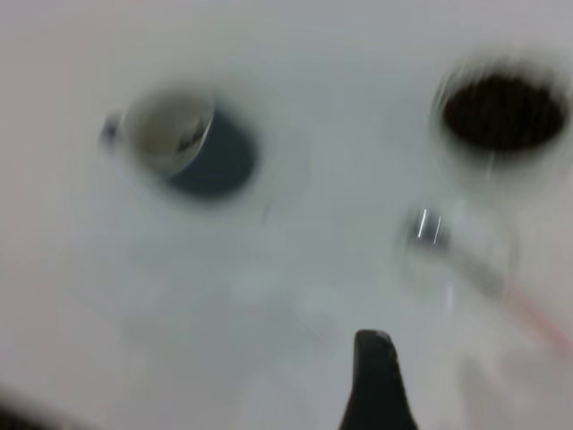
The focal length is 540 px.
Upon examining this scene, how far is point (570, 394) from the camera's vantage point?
1.188 feet

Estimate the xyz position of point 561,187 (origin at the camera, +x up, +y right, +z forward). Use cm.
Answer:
(2.3, 19.9, 39.0)

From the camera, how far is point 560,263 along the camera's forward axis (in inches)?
14.96

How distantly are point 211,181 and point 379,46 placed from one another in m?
0.18

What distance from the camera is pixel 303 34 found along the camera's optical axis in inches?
19.15

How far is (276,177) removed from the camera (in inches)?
18.11

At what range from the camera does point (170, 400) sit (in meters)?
0.45

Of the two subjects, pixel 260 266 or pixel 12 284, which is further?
pixel 12 284

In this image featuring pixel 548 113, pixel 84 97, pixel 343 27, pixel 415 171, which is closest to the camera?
pixel 548 113

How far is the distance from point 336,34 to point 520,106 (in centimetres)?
18.1

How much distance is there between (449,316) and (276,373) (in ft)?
0.46

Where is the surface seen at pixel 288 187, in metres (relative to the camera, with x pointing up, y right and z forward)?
(0.027, 0.006, 0.454)

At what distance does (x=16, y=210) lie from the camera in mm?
540

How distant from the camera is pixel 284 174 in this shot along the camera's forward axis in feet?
1.50

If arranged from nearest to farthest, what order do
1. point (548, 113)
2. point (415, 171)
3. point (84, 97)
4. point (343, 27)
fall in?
point (548, 113), point (415, 171), point (343, 27), point (84, 97)

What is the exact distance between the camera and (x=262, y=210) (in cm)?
45.7

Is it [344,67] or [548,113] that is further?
[344,67]

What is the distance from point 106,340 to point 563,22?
0.45 m

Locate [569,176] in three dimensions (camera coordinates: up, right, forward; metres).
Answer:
(0.031, 0.204, 0.390)

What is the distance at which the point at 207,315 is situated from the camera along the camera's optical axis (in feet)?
1.49

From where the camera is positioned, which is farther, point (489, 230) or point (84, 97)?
point (84, 97)

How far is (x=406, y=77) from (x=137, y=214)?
262 millimetres

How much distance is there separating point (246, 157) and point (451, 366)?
22.6 centimetres
